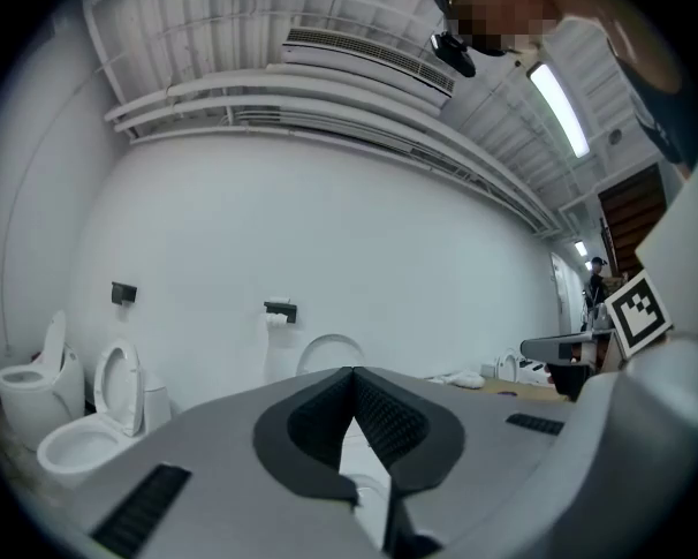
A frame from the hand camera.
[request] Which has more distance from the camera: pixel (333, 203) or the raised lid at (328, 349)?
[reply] pixel (333, 203)
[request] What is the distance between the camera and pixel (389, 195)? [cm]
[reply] 133.1
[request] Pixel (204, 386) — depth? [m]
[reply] 0.705
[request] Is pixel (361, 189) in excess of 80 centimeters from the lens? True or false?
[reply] true
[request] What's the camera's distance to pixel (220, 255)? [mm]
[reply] 896
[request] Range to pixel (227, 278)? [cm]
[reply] 88.1
